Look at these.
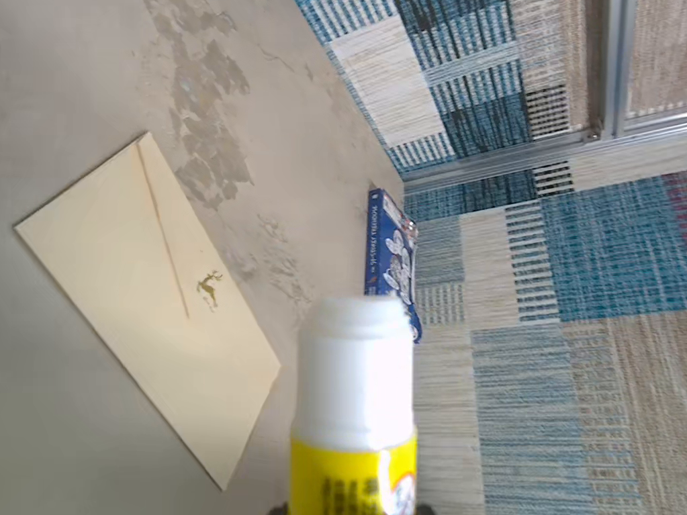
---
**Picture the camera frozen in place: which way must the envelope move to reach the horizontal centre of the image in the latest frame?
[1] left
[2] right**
[2] right

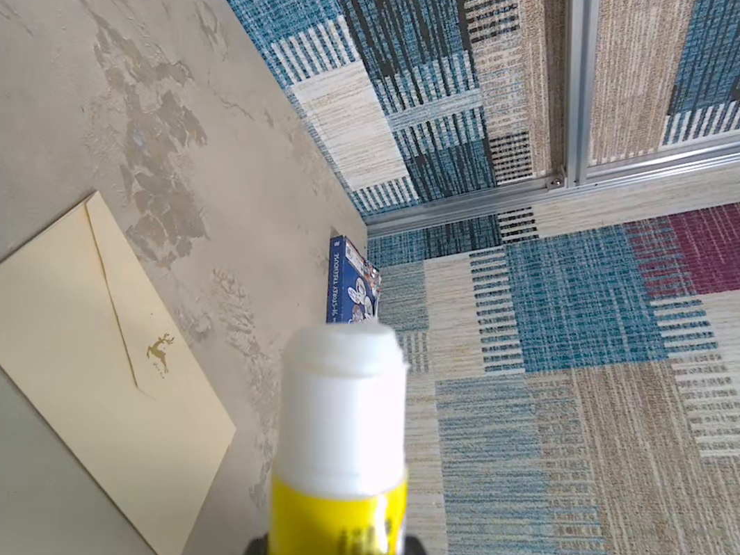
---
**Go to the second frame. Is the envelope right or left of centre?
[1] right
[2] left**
[2] left

